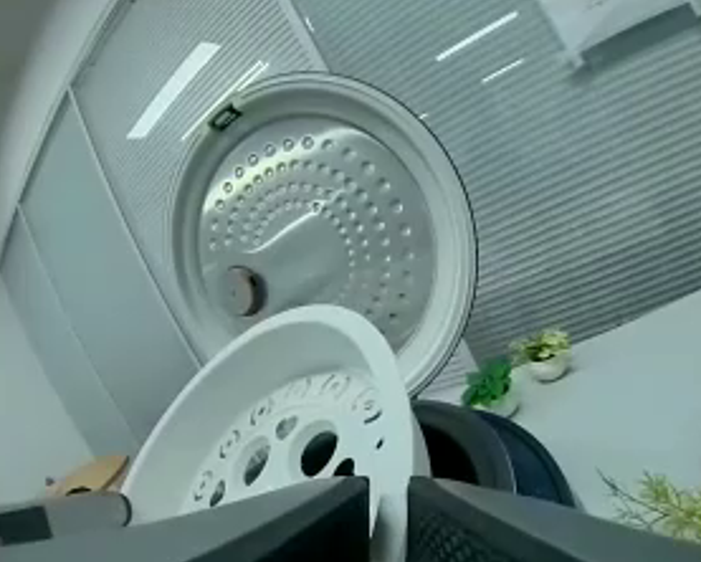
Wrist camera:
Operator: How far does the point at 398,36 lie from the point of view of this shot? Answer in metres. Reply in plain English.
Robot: About 0.840m from the camera.
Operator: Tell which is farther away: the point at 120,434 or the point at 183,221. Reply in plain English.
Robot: The point at 120,434 is the more distant one.
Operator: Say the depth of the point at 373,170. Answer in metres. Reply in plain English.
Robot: The depth is 0.262m.
